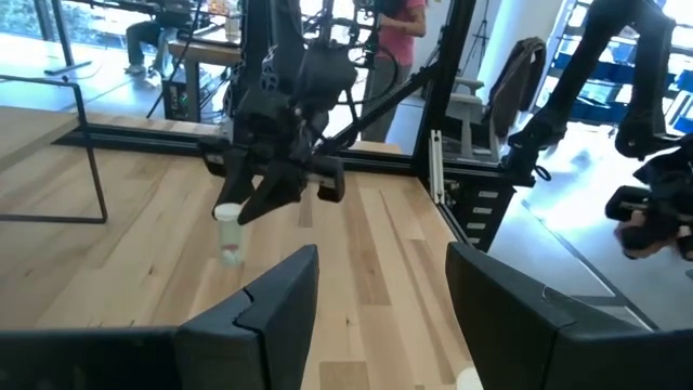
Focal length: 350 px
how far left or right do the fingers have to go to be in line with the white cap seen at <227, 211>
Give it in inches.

5.3 in left.

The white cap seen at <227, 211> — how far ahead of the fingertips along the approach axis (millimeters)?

233 mm.

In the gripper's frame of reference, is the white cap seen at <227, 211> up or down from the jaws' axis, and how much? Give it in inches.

3.1 in down.

